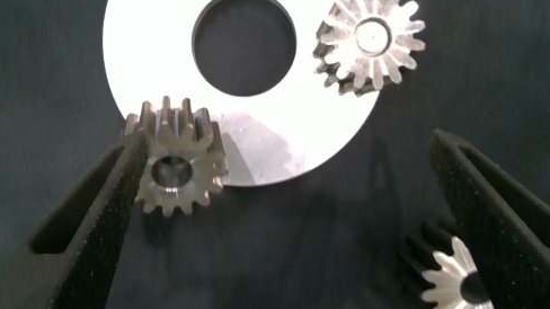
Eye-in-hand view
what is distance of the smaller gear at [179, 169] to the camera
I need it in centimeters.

14.4

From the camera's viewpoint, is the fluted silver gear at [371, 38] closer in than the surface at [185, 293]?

yes

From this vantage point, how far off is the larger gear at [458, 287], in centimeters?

16.6

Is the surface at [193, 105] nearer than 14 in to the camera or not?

yes

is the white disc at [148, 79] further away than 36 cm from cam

no

